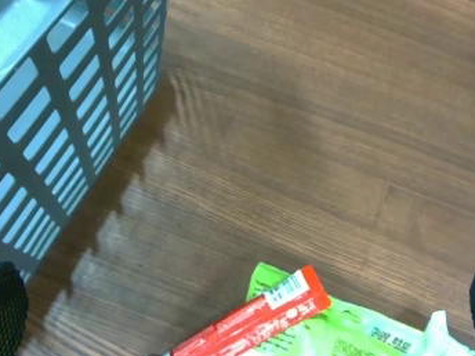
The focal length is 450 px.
[request] To grab the red-white packet, do I steer left or right? Use a full sentence.
[reply] Relative to the gripper, the red-white packet is on the right.
[request] Along the approach vector, what's the offset from the TCP to the red-white packet? Use a full sentence.
[reply] The along-axis distance from the fingertips to the red-white packet works out to 175 mm.
[request] How big a vertical shift, in the gripper frame, aims the gripper at the red-white packet? Use a full sentence.
[reply] In the end effector frame, the vertical misalignment between the approach axis and the red-white packet is 193 mm down.
